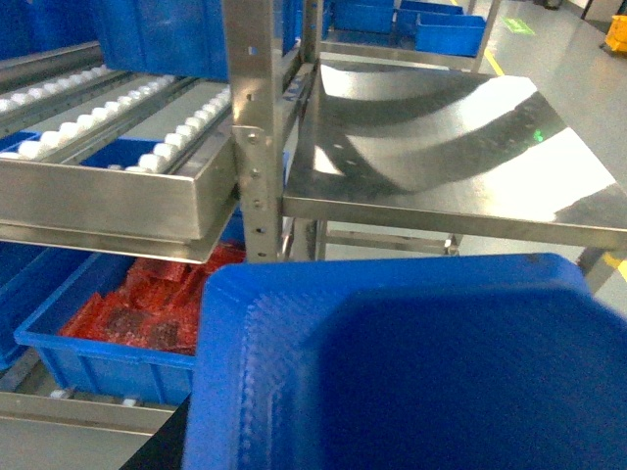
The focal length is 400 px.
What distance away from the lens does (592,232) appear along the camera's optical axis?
0.573 meters

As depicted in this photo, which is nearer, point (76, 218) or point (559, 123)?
point (76, 218)

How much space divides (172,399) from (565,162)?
85.2 centimetres

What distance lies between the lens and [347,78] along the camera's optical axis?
0.966 metres

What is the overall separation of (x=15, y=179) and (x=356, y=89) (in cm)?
71.6

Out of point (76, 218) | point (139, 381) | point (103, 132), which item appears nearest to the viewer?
point (76, 218)

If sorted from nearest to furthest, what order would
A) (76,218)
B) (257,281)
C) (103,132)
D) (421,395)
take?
(421,395) < (257,281) < (76,218) < (103,132)

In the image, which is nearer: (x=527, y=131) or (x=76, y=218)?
(x=76, y=218)

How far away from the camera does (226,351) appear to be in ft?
0.283

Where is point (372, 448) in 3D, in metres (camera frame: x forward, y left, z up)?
(0.067, -0.008, -0.035)

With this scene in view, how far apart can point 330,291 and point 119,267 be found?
1004 millimetres

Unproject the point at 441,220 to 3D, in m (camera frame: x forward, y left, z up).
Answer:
(0.585, -0.175, 0.034)

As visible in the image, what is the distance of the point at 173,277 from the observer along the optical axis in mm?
958

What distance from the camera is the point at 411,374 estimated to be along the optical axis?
0.071 m

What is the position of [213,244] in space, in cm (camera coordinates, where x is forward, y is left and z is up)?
(44.5, 12.3, -0.1)

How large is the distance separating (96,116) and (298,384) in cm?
61.9

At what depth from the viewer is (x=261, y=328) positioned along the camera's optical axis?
8.8 cm

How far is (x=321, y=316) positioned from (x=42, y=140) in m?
0.537

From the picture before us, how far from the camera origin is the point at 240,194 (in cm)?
53.0

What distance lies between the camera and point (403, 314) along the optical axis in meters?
0.082

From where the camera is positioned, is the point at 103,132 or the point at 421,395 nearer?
the point at 421,395

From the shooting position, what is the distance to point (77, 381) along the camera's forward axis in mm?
762

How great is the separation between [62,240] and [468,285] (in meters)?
0.450
